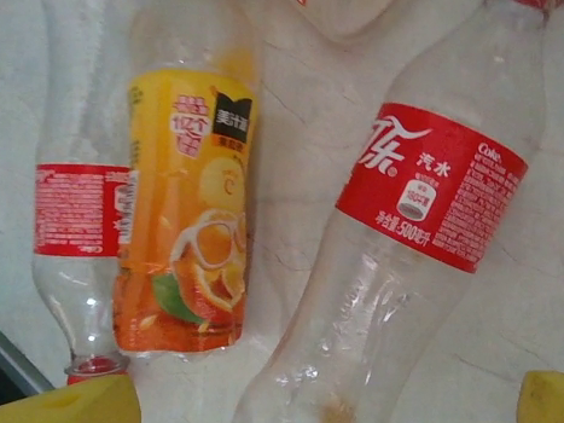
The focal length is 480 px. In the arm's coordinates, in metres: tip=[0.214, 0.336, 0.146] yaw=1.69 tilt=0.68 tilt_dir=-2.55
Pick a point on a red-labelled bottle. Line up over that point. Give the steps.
Red-labelled bottle: pixel (434, 200)
Going straight down, the gripper lands at: (410, 343)
Gap right in the image ≈ 0.013 m
Gap up in the image ≈ 0.051 m
Image right, in the arm's axes = (cos(yaw), sin(yaw)) = (cos(1.69), sin(1.69)) = (-0.119, 0.993)
Image up, in the arm's axes = (-sin(yaw), cos(yaw)) = (-0.993, -0.119)
Move = gap right × image right + gap up × image up = 0.013 × (-0.119, 0.993) + 0.051 × (-0.993, -0.119) = (-0.052, 0.007) m
Target = tip + move = (0.214, 0.336) + (-0.052, 0.007) = (0.162, 0.343) m
Distance to move = √((-0.052)² + 0.007²) = 0.052 m
Lined up to begin with (within 0.02 m)? 0.052 ≥ 0.02, so no
